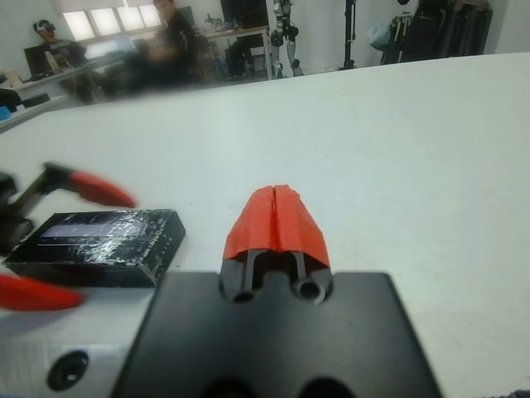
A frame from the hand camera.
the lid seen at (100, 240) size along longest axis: 0.111 metres.
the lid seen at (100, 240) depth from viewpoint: 0.166 metres.
